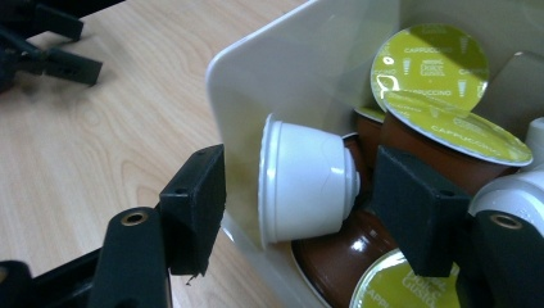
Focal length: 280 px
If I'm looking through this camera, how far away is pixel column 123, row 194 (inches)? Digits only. 7.5
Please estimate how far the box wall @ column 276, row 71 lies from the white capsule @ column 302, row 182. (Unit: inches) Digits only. 1.9
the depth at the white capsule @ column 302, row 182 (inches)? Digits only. 3.2
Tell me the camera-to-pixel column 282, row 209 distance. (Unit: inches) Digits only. 3.2
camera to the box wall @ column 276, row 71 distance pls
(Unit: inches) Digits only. 4.3
